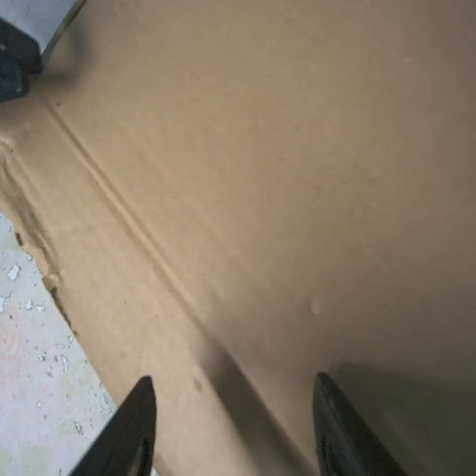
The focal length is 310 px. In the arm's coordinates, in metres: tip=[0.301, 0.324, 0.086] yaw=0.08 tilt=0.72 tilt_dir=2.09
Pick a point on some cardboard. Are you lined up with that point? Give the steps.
Cardboard: pixel (320, 159)
Where the gripper would land if lowered straight down: (241, 377)
Gap right in the picture ~ 0.031 m
Gap up in the picture ~ 0.071 m
Picture right, in the arm's axes = (cos(yaw), sin(yaw)) = (cos(0.08), sin(0.08)) = (0.997, 0.080)
Picture up, in the arm's axes = (-sin(yaw), cos(yaw)) = (-0.080, 0.997)
Move = gap right * picture right + gap up * picture up = 0.031 * (0.997, 0.080) + 0.071 * (-0.080, 0.997) = (0.025, 0.073) m
Goal = tip + move = (0.301, 0.324) + (0.025, 0.073) = (0.326, 0.397) m
Length of the move = sqrt(0.025**2 + 0.073**2) = 0.077 m
Lined up (within 0.02 m)? 0.077 >= 0.02, so no
